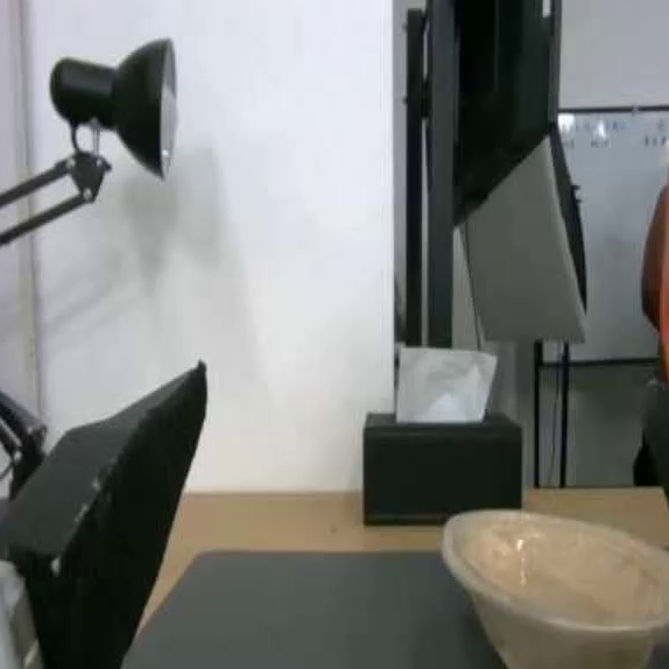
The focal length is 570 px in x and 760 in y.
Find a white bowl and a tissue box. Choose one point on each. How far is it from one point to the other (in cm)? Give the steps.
White bowl: pixel (572, 593), depth: about 43.9 cm
Tissue box: pixel (428, 471), depth: about 69.0 cm
Difference in the image plane: about 10.3 cm
Depth difference = 69.0 - 43.9 = 25.1 cm
Straight-line distance = sqrt(difference in the image plane^2 + depth difference^2) = sqrt(10.3^2 + 25.1^2) = 27.1 cm
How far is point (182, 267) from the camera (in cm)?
83.7
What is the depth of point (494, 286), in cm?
193.9
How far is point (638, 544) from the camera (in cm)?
41.3
